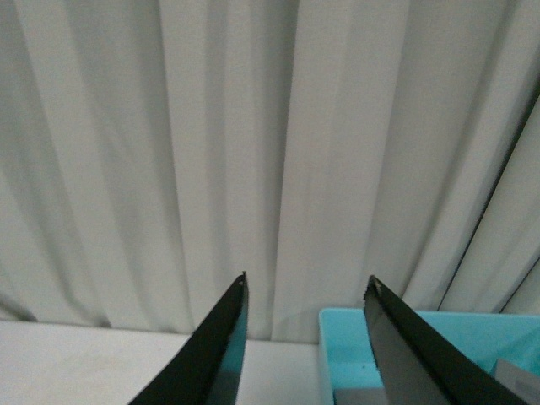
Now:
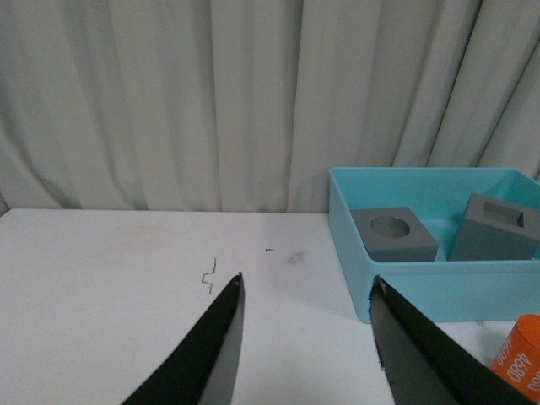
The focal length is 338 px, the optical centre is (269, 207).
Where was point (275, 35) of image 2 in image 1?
[252, 171]
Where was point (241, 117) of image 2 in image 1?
[214, 251]
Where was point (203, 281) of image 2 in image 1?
out of view
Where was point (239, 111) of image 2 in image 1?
[210, 245]
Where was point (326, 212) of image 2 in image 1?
[317, 345]
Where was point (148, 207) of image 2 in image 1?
[111, 325]
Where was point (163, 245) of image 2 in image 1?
[115, 392]
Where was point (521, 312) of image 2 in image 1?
out of view
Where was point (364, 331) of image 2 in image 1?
out of view
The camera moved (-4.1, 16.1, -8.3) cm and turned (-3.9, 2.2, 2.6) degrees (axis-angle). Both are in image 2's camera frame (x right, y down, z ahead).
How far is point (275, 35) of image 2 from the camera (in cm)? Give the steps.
In image 1: (252, 171)
Lens distortion: small
Corrected for the turn = (252, 171) rotated by (3.9, -2.2, -2.6) degrees = (237, 149)
Shift in y = 149 - 35 = 114 px
Pixels from centre = 149 - 207 = -58 px
Depth = (focal length * move down - pixels from centre * move ahead) / shift = (338 * 16.1 - (-58) * (-8.3)) / 114 = (5441.8 - 481.4) / 114 = 4960.4 / 114 = 43.5 cm
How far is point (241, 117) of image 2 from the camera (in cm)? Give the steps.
In image 1: (214, 251)
Lens distortion: small
Corrected for the turn = (214, 251) rotated by (3.9, -2.2, -2.6) degrees = (203, 231)
Shift in y = 231 - 117 = 114 px
Pixels from centre = 231 - 207 = 24 px
Depth = (focal length * move down - pixels from centre * move ahead) / shift = (338 * 16.1 - 24 * (-8.3)) / 114 = (5441.8 - (-199.2)) / 114 = 5641 / 114 = 49.5 cm
